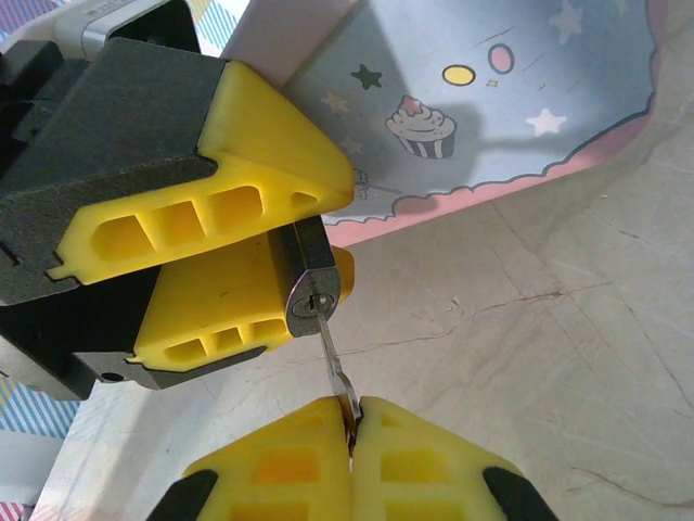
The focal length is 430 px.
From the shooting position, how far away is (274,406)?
20.5cm

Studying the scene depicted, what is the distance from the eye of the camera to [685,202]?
0.103 m

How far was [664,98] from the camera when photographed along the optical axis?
0.118m

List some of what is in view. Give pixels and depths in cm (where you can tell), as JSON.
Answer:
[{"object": "small black padlock", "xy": [309, 276], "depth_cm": 9.9}, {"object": "thin metal key", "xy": [335, 364]}]

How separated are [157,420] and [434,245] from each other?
0.267 m

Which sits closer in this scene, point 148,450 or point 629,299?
point 629,299

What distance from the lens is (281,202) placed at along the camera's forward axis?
9.5cm

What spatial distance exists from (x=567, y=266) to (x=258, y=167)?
0.090 m

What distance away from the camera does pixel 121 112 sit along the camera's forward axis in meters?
0.086

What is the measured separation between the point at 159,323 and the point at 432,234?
104 mm

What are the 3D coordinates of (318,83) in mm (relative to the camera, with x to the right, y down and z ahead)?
(-6, -45, 107)

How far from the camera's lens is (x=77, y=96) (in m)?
0.090

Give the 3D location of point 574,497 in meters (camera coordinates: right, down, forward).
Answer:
(0.053, 0.053, 0.096)

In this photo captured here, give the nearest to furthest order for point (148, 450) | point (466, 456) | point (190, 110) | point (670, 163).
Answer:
point (466, 456) < point (190, 110) < point (670, 163) < point (148, 450)

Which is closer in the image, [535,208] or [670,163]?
[670,163]

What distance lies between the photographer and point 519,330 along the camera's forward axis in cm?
12.3

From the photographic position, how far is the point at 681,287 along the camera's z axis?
97 mm
